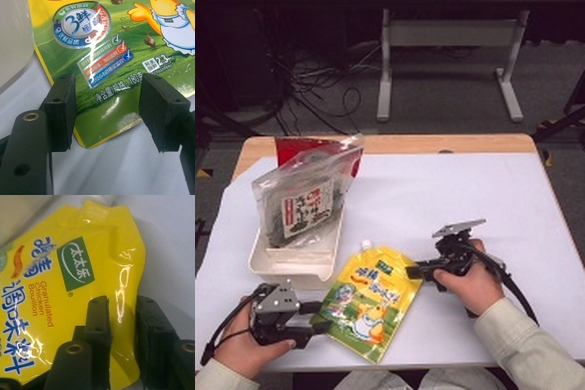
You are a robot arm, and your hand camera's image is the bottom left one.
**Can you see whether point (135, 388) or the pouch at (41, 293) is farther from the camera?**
the pouch at (41, 293)

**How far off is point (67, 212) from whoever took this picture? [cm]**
17 cm

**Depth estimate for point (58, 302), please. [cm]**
13 cm

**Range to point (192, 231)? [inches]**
5 in

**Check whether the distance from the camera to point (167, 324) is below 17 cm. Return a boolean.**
true

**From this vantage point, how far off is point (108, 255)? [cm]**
11 cm

